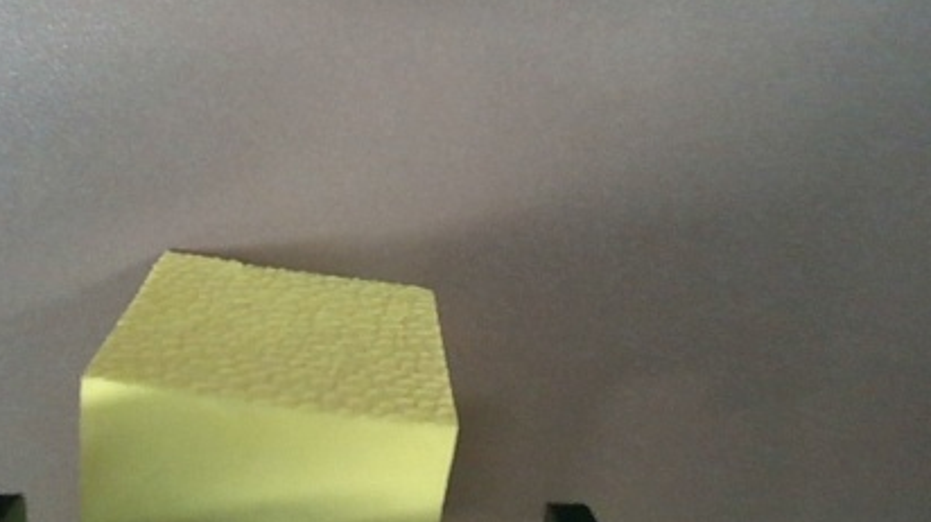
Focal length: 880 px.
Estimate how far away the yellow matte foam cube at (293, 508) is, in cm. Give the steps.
Actual size ≈ 5.8 cm
Opposite edges: (81, 499), (438, 515)
Apparent size = √((438 - 81)² + (515 - 499)²) = 357 px
Depth = focal length · actual size / apparent size = 880 · 5.8 / 357 = 14.3 cm
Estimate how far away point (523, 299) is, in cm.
19.5
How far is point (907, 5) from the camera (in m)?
0.175
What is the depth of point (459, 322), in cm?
19.7
